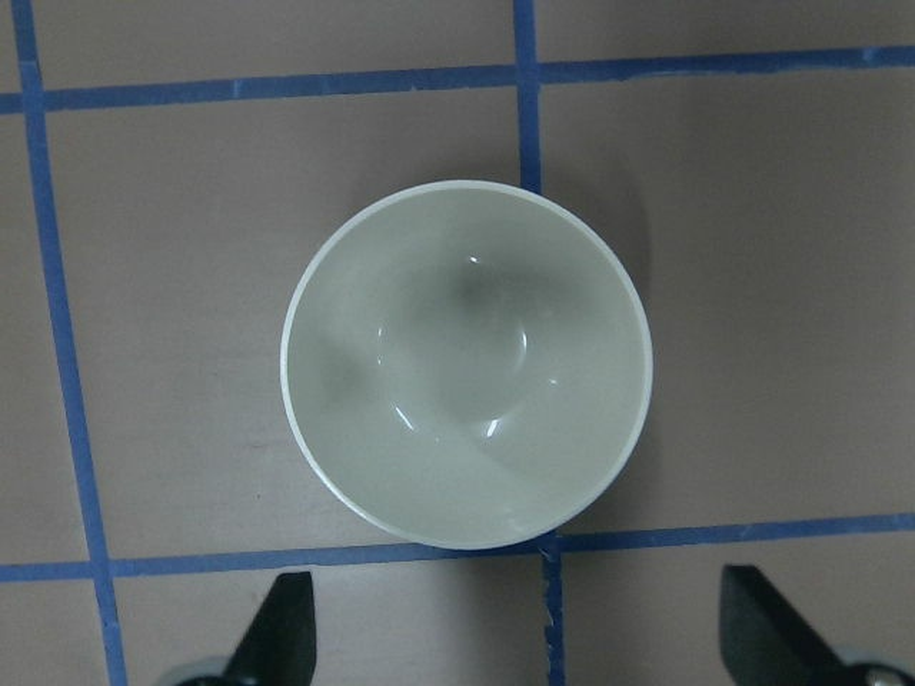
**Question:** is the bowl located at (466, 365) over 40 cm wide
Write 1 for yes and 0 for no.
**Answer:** 0

